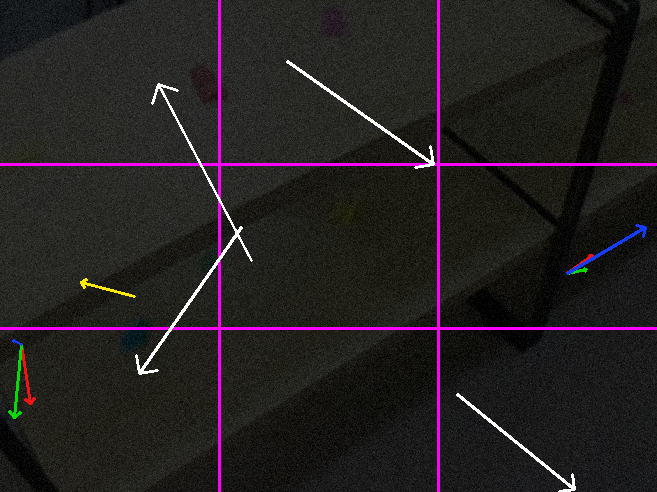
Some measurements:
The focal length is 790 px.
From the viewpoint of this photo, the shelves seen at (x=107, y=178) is 36.3 centimeters away.
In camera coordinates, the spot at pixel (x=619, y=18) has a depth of 42.9 centimeters.
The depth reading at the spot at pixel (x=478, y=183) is 61.2 centimeters.
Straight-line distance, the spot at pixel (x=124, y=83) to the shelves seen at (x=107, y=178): 7.5 centimeters.
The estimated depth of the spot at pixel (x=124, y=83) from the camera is 41.3 centimeters.
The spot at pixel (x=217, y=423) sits 47.8 centimeters from the camera.
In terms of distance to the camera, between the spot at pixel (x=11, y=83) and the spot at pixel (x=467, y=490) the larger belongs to the spot at pixel (x=467, y=490).
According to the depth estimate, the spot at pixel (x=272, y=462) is 63.4 centimeters from the camera.
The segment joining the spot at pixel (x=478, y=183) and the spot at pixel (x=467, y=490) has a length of 24.9 centimeters.
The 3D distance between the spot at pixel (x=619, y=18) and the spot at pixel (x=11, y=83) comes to 35.0 centimeters.
